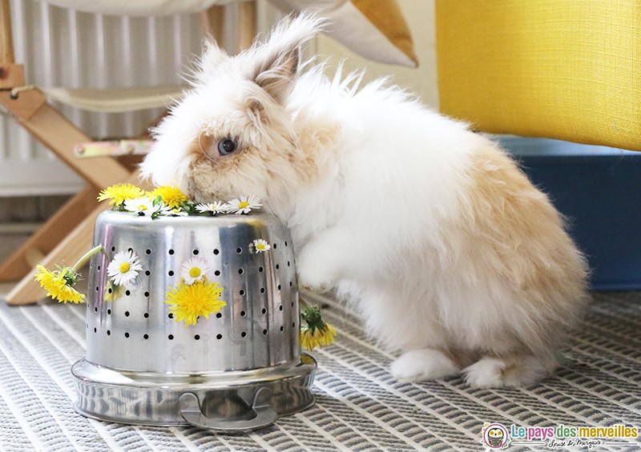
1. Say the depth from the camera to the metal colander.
0.952 m.
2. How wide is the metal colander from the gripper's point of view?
0.155 m.
